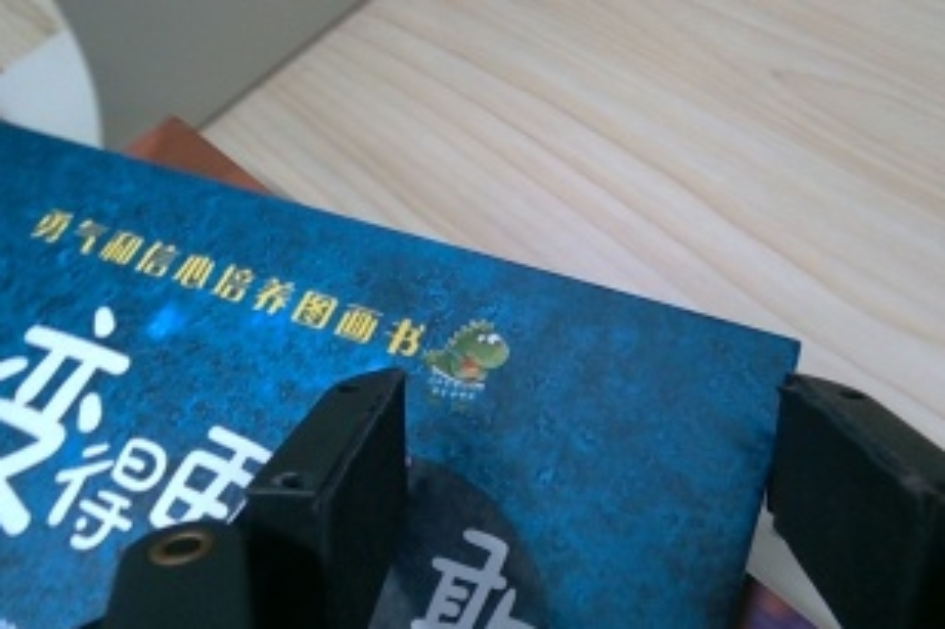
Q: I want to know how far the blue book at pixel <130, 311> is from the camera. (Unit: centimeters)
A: 11.2 centimeters.
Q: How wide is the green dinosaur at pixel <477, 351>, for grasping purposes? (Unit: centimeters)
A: 1.0 centimeters.
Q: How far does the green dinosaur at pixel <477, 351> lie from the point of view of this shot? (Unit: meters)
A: 0.104 meters.
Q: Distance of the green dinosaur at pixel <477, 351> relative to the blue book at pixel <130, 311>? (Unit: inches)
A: 2.4 inches.
